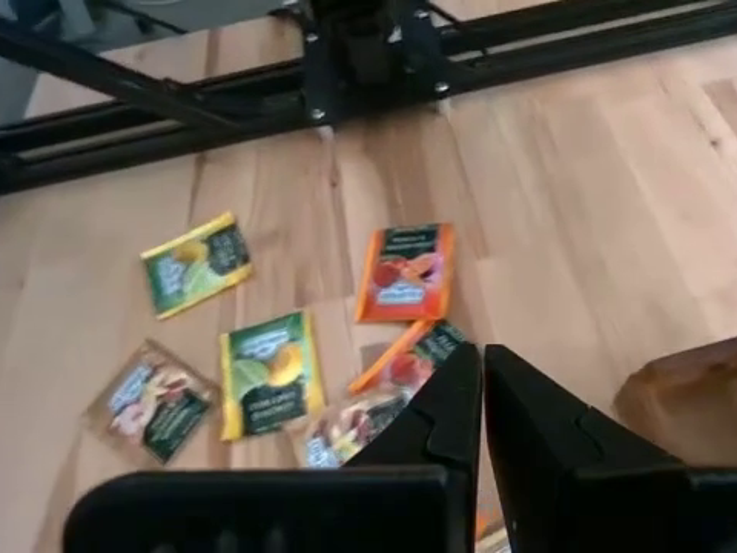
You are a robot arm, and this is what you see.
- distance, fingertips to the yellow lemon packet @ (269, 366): 0.26 m
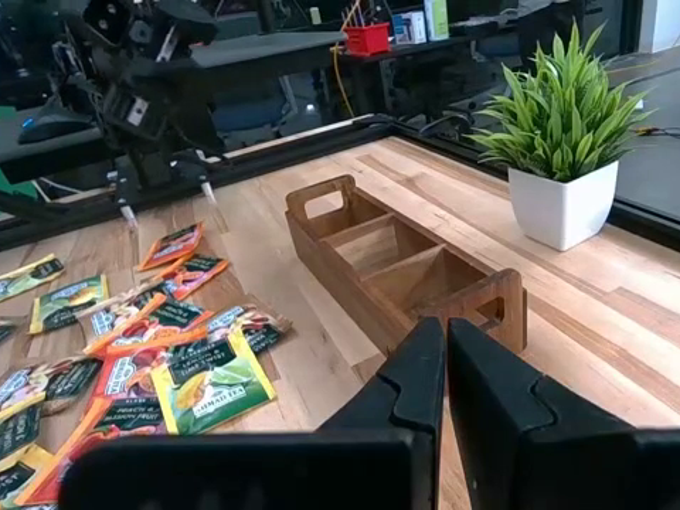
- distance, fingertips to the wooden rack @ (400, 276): 0.23 m
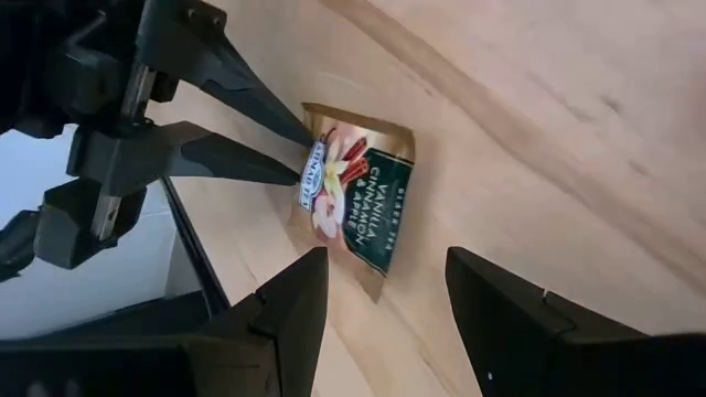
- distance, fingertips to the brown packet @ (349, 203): 0.05 m
